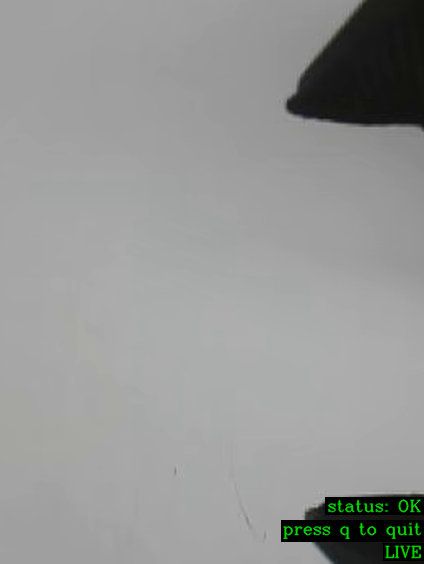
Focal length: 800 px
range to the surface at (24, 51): 455 mm.
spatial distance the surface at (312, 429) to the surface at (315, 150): 127 mm.
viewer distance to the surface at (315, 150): 362 mm.
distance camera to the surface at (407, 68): 103 mm.
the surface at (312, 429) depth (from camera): 368 mm.
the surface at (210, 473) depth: 398 mm.
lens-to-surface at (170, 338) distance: 409 mm.
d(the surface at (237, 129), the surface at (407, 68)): 284 mm.
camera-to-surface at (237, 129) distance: 383 mm.
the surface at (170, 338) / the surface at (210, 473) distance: 71 mm.
